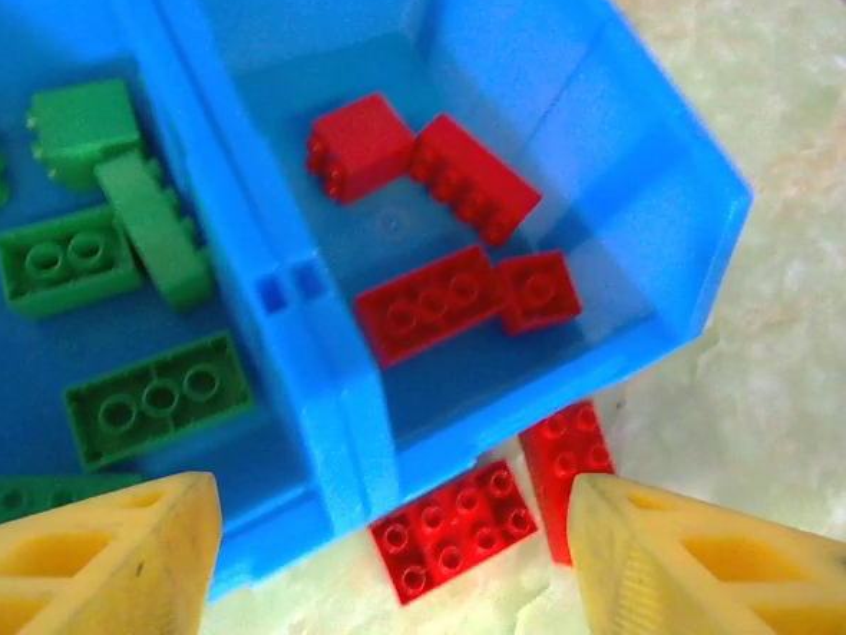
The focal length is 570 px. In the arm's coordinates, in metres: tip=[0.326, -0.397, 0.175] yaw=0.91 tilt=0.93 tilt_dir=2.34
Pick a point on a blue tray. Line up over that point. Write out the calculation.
Blue tray: pixel (343, 449)
Spot straight below the gripper: (345, 491)
Gap right in the image ~ -0.002 m
Gap up in the image ~ 0.010 m
Image right, in the arm's axes = (cos(yaw), sin(yaw)) = (cos(0.91), sin(0.91)) = (0.614, 0.790)
Image up, in the arm's axes = (-sin(yaw), cos(yaw)) = (-0.790, 0.614)
Move = gap right * image right + gap up * image up = -0.002 * (0.614, 0.790) + 0.010 * (-0.790, 0.614) = (-0.009, 0.005) m
Goal = tip + move = (0.326, -0.397) + (-0.009, 0.005) = (0.317, -0.392) m
Length of the move = sqrt((-0.009)**2 + 0.005**2) = 0.010 m
Lined up before moving (within 0.02 m)? 0.010 < 0.02, so yes
